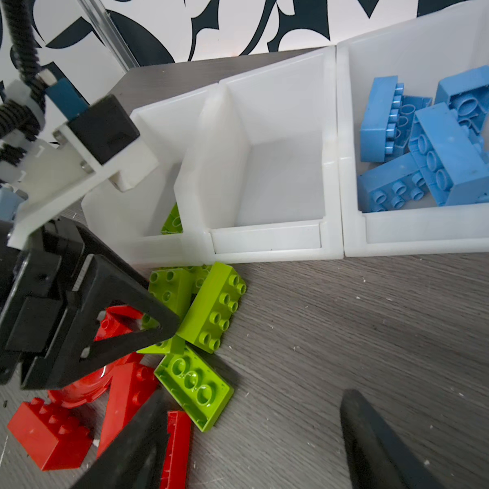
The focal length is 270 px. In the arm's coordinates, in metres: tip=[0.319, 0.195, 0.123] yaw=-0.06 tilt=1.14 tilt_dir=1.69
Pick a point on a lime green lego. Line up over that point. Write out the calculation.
Lime green lego: at (198, 389)
Going straight down, the gripper lands at: (315, 430)
Error right in the image ≈ -0.082 m
Error up in the image ≈ 0.027 m
Image right, in the arm's axes = (cos(yaw), sin(yaw)) = (cos(-0.06), sin(-0.06)) = (0.998, -0.060)
Image up, in the arm's axes = (-sin(yaw), cos(yaw)) = (0.060, 0.998)
Move = error right · image right + error up · image up = -0.082 · (0.998, -0.060) + 0.027 · (0.060, 0.998) = (-0.080, 0.032) m
Goal = tip + move = (0.319, 0.195) + (-0.080, 0.032) = (0.239, 0.227) m
Length of the move = √((-0.080)² + 0.032²) = 0.086 m
Lined up to begin with (within 0.02 m)? 0.086 ≥ 0.02, so no
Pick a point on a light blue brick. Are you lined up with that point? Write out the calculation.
Light blue brick: at (462, 177)
Going straight down, the gripper lands at: (315, 430)
Error right in the image ≈ 0.115 m
Error up in the image ≈ 0.110 m
Image right, in the arm's axes = (cos(yaw), sin(yaw)) = (cos(-0.06), sin(-0.06)) = (0.998, -0.060)
Image up, in the arm's axes = (-sin(yaw), cos(yaw)) = (0.060, 0.998)
Move = error right · image right + error up · image up = 0.115 · (0.998, -0.060) + 0.110 · (0.060, 0.998) = (0.121, 0.103) m
Goal = tip + move = (0.319, 0.195) + (0.121, 0.103) = (0.440, 0.298) m
Length of the move = √(0.121² + 0.103²) = 0.159 m
Lined up (within 0.02 m)? 0.159 ≥ 0.02, so no
